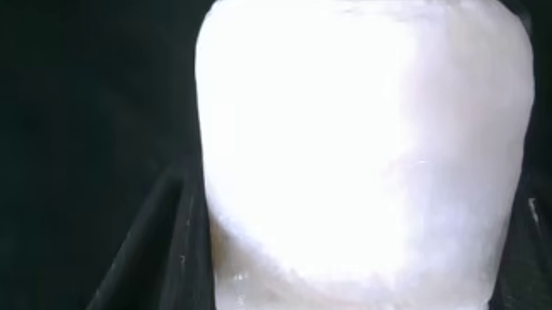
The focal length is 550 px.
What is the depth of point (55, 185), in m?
0.11
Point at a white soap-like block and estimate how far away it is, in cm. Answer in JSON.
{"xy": [366, 78], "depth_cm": 10.0}
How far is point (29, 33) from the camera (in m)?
0.10
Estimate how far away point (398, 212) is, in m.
0.11
